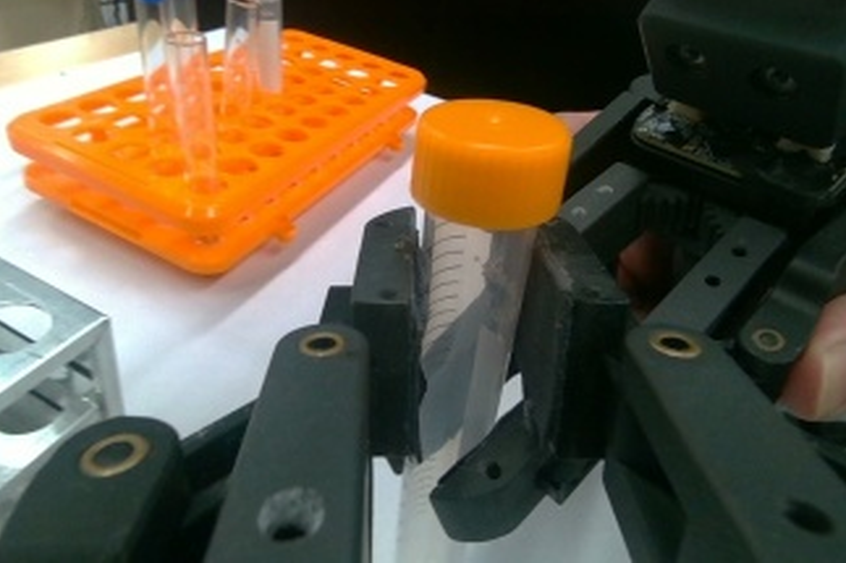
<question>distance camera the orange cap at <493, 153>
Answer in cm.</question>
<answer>It's 7.6 centimeters away.</answer>
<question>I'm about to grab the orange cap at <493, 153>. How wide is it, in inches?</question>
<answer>Somewhere near 0.8 inches.</answer>
